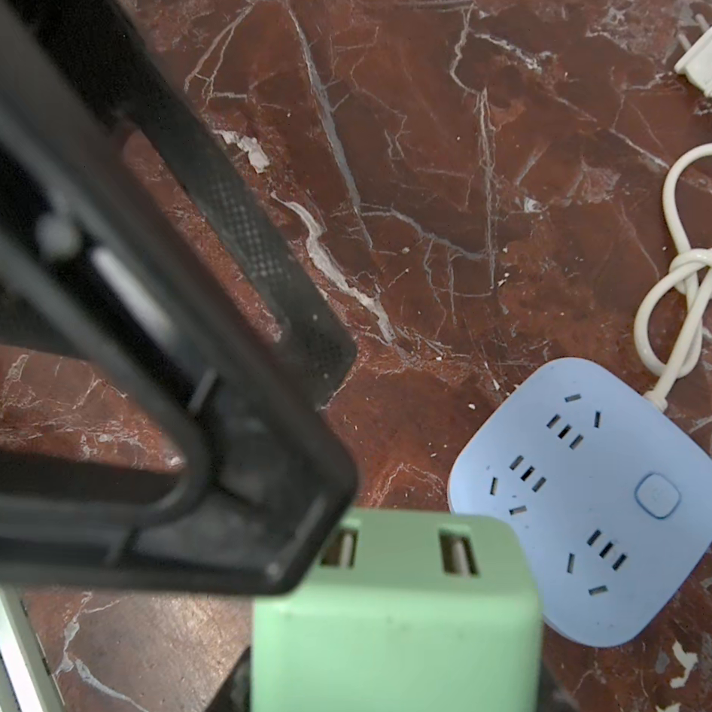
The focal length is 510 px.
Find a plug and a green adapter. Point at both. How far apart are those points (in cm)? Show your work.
Plug: pixel (708, 63), depth ≈ 30.5 cm
Green adapter: pixel (397, 652), depth ≈ 6.6 cm
Difference in the image plane ≈ 28.6 cm
Depth difference = 30.5 - 6.6 = 23.9 cm
Distance = √(difference in the image plane² + depth difference²) = √(28.6² + 23.9²) = 37.3 cm
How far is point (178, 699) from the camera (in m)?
0.238
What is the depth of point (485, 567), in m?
0.073
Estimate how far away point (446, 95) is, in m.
0.341
